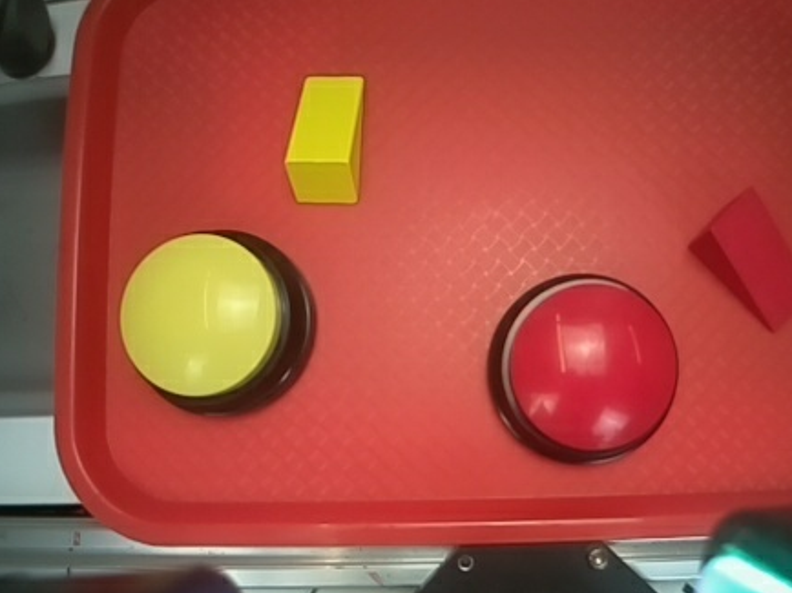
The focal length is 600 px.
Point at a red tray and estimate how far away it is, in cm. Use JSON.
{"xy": [479, 33], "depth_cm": 30.3}
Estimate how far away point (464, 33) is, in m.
0.302
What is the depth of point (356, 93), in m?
0.282
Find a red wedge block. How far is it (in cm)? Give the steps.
Pixel: (752, 254)
Opposite edges: (729, 290), (782, 237)
Apparent size = √((782 − 729)² + (290 − 237)²) = 75 px
Actual size ≈ 3.8 cm
Depth = focal length × actual size / apparent size = 600 × 3.8 / 75 = 30.4 cm
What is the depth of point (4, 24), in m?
0.273
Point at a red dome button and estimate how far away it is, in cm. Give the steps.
Pixel: (588, 364)
Opposite edges: (491, 380), (675, 357)
Apparent size = √((675 − 491)² + (380 − 357)²) = 185 px
Actual size ≈ 8.4 cm
Depth = focal length × actual size / apparent size = 600 × 8.4 / 185 = 27.2 cm
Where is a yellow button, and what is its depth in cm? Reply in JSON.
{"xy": [201, 318], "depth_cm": 24.8}
